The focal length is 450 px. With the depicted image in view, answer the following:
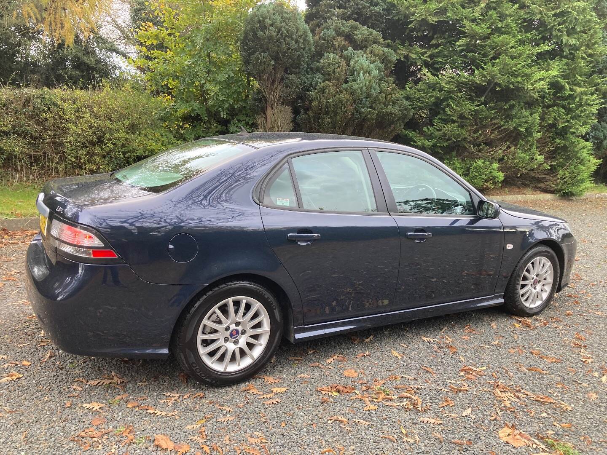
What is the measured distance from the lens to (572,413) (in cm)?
275

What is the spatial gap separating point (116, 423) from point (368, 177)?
2278 millimetres

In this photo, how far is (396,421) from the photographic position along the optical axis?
259cm

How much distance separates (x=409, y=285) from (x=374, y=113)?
758 cm

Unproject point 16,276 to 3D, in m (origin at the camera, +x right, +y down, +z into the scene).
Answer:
(-3.01, 0.52, 4.71)

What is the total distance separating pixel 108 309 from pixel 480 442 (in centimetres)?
216

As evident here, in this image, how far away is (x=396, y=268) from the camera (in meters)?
3.33

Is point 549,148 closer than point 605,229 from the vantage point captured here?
No

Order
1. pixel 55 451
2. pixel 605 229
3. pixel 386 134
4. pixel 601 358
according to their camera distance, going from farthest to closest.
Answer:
pixel 386 134 → pixel 605 229 → pixel 601 358 → pixel 55 451

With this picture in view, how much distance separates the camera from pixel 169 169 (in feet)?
10.4

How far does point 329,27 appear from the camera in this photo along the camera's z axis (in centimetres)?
1151

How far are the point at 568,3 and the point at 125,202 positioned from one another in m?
13.9

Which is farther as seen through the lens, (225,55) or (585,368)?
(225,55)

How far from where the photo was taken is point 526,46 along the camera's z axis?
11672mm

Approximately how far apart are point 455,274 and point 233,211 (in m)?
1.93

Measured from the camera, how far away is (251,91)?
1021 centimetres

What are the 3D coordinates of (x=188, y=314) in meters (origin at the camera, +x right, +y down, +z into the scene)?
(-0.68, 0.51, 2.65)

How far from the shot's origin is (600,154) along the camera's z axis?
48.5ft

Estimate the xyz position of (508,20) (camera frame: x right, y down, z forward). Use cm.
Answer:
(531, -537, 1163)

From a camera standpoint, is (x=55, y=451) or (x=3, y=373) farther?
(x=3, y=373)

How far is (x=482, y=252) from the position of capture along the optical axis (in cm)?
372

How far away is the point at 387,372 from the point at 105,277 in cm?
194

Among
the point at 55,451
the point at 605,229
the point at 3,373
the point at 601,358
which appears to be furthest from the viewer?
the point at 605,229
